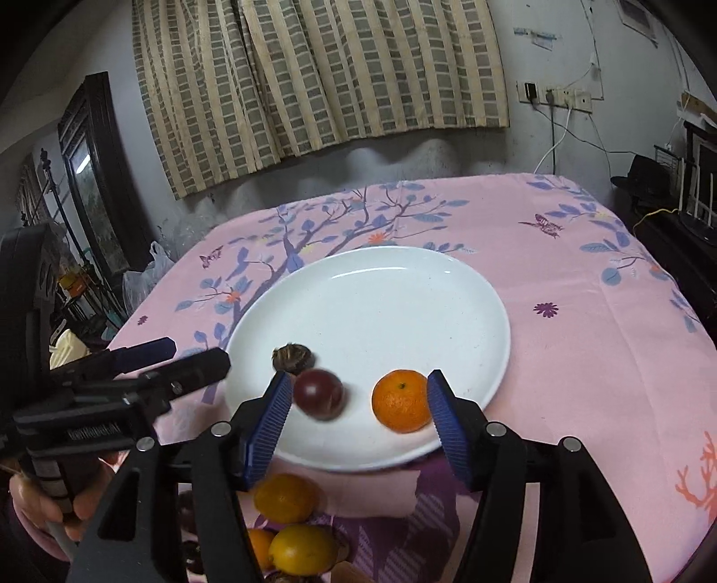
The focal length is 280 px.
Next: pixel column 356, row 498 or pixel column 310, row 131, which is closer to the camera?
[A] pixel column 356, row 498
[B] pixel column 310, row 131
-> [A] pixel column 356, row 498
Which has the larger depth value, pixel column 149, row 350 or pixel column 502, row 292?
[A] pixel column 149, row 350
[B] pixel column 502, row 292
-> [B] pixel column 502, row 292
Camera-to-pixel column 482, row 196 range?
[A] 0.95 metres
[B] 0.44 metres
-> [B] 0.44 metres
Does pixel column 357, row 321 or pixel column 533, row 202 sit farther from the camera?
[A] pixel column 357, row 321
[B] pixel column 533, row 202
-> [B] pixel column 533, row 202
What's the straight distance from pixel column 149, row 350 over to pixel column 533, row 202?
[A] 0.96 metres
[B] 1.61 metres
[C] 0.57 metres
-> [C] 0.57 metres
